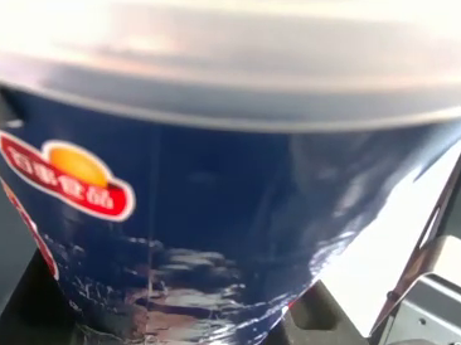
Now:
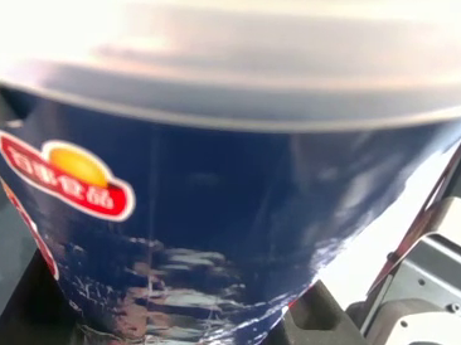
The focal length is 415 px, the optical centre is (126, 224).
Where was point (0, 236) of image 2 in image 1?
hidden
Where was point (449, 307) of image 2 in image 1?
out of view
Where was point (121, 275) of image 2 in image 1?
on the gripper
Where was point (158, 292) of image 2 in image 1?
on the gripper
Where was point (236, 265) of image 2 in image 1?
on the gripper
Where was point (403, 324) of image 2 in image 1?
out of view
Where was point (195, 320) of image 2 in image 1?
on the gripper
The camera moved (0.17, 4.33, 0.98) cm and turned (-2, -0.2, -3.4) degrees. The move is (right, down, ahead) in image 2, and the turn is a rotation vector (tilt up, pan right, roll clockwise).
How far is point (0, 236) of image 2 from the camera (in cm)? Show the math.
Same point in image 1: hidden, so can't triangulate
Depth by eye ≈ 26.3 cm
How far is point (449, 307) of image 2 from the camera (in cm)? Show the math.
Same point in image 1: out of view, so can't triangulate
Depth by eye ≈ 38.7 cm
